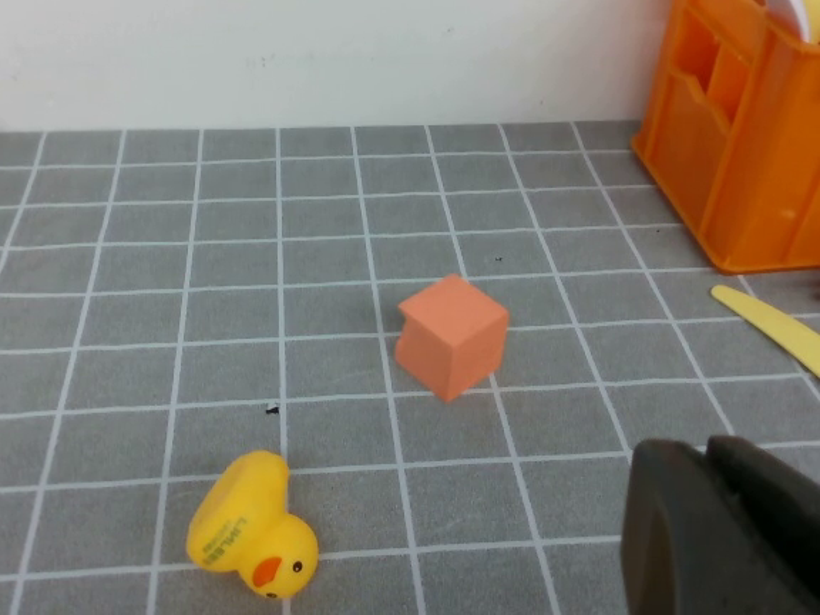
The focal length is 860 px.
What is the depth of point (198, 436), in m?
0.381
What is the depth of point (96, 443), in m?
0.377
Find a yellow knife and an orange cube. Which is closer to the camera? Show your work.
Yellow knife: pixel (796, 338), depth ≈ 43.5 cm
Orange cube: pixel (454, 330), depth ≈ 38.2 cm
Depths: 38.2 < 43.5
Closer: orange cube
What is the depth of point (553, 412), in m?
0.395
